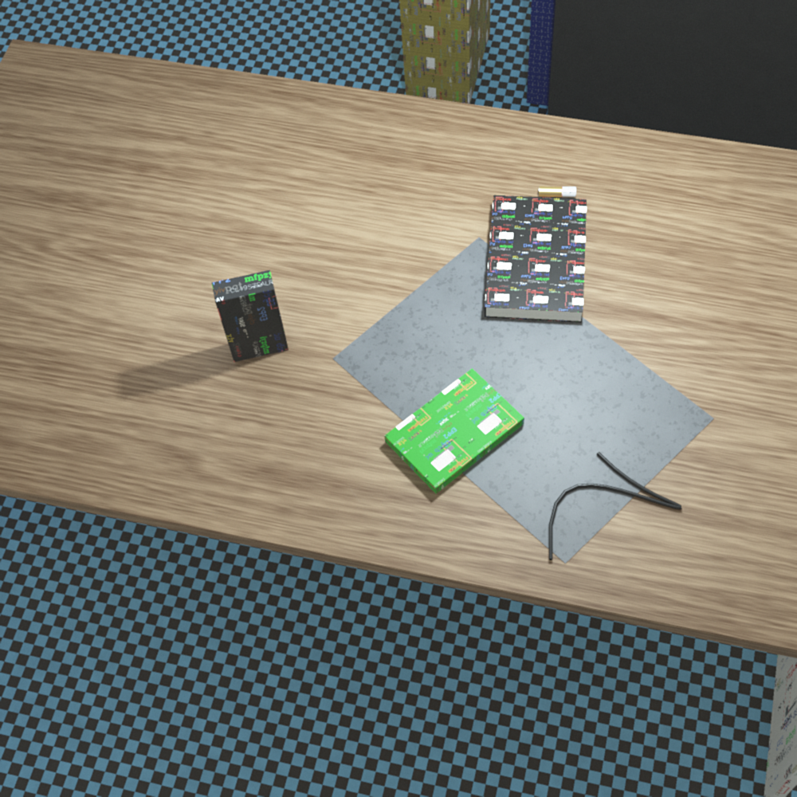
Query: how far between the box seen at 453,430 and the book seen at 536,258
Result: ~35 cm
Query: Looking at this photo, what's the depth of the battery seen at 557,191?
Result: ~223 cm
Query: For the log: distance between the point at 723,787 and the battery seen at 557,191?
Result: ~124 cm
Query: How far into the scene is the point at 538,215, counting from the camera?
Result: ~219 cm
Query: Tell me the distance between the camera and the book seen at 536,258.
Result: ~214 cm
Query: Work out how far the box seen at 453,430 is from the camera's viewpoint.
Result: ~199 cm
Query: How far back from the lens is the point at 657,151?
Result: ~229 cm
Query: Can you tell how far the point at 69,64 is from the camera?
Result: ~247 cm
